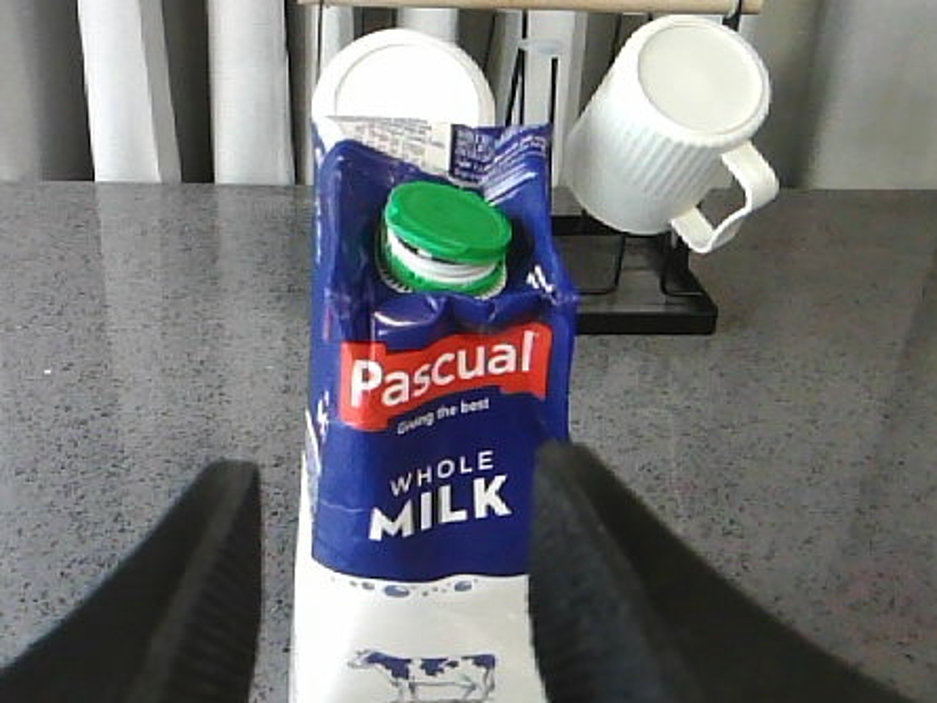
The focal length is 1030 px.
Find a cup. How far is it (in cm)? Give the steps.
Pixel: (676, 112)
Opposite edges: (629, 233), (747, 43)
Apparent span = √((747 - 629)² + (233 - 43)²) = 224 px
Real span ≈ 11.6 cm
Depth = focal length × real span / apparent span = 1030 × 11.6 / 224 = 53.3 cm
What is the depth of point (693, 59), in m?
0.499
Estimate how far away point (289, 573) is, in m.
0.395
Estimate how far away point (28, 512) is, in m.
0.419
